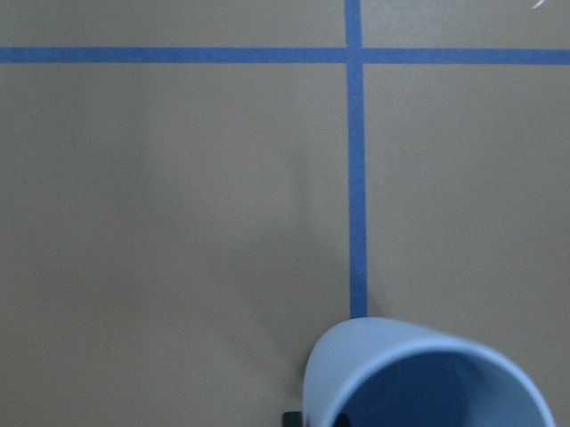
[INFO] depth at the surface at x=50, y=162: 24 centimeters
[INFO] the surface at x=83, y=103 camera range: 25 centimeters
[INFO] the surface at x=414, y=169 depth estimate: 25 centimeters
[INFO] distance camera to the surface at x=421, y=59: 26 centimeters
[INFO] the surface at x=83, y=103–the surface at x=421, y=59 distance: 21 centimeters
